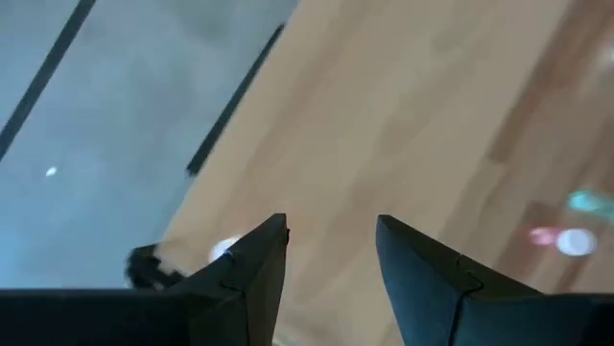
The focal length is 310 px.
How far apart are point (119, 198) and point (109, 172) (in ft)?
0.392

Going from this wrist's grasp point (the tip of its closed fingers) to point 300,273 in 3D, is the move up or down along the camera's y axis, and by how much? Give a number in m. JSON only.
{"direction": "down", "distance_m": 0.059}

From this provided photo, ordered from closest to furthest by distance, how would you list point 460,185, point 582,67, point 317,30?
point 460,185, point 317,30, point 582,67

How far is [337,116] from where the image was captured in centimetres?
25.6

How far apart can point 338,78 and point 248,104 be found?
78 mm

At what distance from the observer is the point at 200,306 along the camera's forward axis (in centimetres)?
3.6

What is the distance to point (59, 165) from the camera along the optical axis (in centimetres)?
132.5

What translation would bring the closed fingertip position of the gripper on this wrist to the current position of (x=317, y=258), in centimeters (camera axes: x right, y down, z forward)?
(-0.4, 4.7, 14.0)

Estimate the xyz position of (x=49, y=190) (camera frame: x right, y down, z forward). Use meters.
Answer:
(-1.116, 0.065, 1.321)

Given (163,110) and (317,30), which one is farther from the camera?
(163,110)

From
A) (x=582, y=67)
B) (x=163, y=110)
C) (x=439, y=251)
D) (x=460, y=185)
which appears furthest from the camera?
(x=163, y=110)

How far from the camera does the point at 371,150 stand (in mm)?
251

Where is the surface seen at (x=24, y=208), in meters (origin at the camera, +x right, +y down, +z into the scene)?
(-1.227, 0.140, 1.326)

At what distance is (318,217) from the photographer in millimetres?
252

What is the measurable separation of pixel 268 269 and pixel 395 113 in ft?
0.685

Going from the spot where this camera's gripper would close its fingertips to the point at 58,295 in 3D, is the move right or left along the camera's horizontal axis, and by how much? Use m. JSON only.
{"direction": "left", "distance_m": 0.038}

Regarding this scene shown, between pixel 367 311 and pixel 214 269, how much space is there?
208 millimetres

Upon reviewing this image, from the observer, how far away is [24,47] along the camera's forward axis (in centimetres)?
139.4

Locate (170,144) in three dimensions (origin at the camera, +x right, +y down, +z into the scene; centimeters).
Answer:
(-57.1, -12.8, 127.6)

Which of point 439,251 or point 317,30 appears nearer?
point 439,251

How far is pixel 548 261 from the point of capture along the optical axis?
0.367m

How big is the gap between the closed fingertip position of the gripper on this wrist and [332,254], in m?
0.146

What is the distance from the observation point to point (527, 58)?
0.800ft

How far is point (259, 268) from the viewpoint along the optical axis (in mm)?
66

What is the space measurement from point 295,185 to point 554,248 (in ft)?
1.094

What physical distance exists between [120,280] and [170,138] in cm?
60.8
